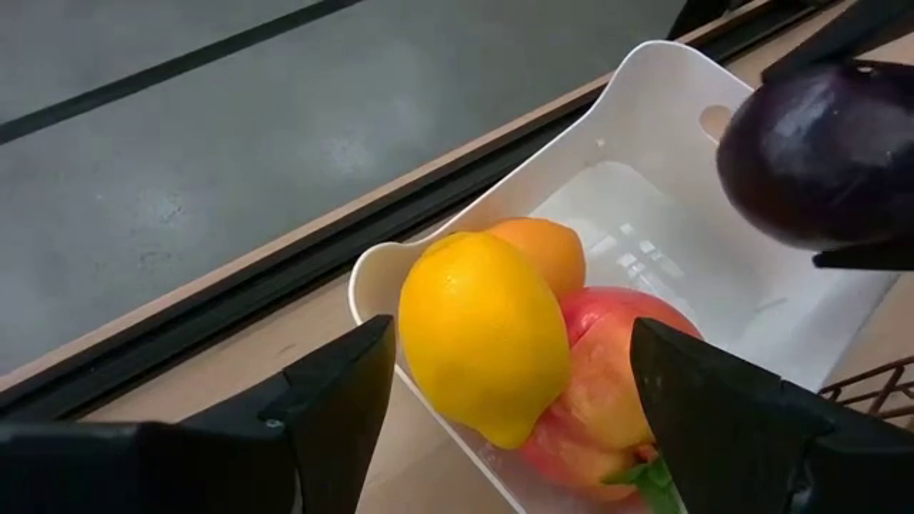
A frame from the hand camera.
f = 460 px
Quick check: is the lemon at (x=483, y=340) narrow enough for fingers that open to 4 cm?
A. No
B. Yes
A

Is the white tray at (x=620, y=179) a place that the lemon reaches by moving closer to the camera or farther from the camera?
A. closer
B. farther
B

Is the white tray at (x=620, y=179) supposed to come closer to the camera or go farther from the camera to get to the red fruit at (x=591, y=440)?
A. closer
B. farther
A

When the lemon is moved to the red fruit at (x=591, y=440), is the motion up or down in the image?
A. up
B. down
B

